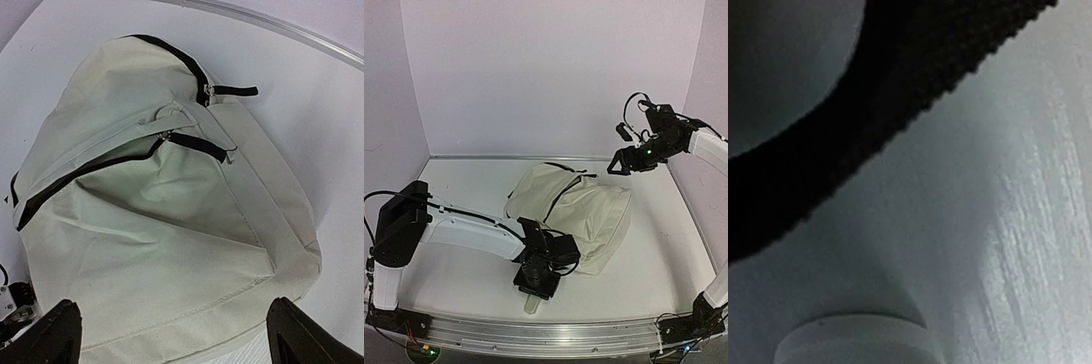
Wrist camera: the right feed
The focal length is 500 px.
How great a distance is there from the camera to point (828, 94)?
6.6 cm

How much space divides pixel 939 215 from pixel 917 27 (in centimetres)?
2.8

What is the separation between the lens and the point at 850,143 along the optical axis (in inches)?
2.68

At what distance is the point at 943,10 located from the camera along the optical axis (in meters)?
0.063

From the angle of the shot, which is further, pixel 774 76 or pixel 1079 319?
pixel 1079 319

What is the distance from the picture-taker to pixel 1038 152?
7.2 cm

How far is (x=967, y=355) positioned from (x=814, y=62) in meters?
0.056

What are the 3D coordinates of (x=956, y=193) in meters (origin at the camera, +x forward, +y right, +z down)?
(0.073, 0.007, 0.002)

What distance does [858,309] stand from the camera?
7.8 centimetres

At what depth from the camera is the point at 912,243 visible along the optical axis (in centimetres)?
7.5

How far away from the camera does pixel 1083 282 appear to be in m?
0.082

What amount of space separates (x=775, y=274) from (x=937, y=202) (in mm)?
27

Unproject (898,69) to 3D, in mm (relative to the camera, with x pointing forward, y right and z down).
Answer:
(65, -1, -15)

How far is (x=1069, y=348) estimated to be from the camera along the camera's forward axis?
88 mm

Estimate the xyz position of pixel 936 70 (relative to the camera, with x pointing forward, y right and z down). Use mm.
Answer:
(66, 4, -15)

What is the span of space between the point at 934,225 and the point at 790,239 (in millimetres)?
22

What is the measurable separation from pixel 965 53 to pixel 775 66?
2.5 cm

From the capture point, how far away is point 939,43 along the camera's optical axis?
0.064m

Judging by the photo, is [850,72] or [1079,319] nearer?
[850,72]
